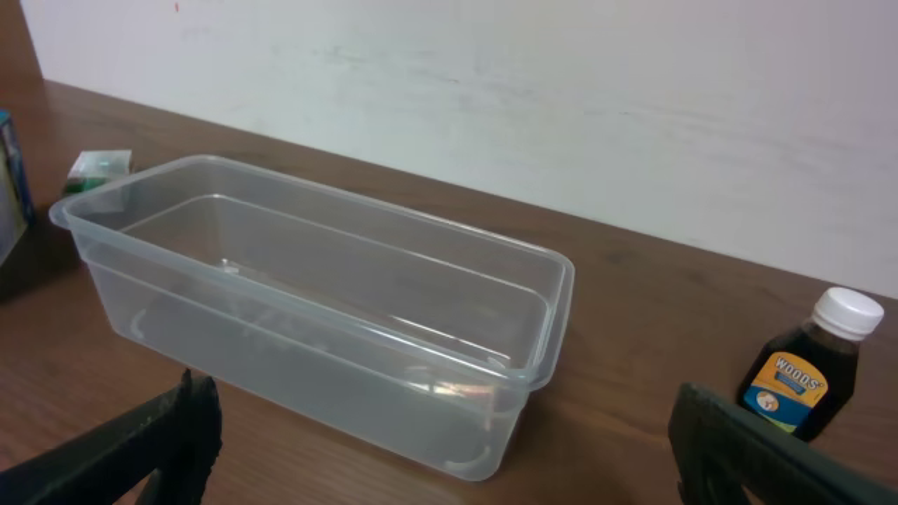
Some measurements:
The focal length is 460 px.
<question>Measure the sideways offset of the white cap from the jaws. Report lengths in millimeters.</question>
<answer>Right 238 mm.</answer>
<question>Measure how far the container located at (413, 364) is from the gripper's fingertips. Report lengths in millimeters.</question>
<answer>142 mm.</answer>
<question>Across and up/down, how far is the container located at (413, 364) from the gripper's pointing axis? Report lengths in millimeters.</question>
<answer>Left 17 mm and down 79 mm.</answer>
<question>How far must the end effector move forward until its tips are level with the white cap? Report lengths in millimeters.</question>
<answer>157 mm.</answer>
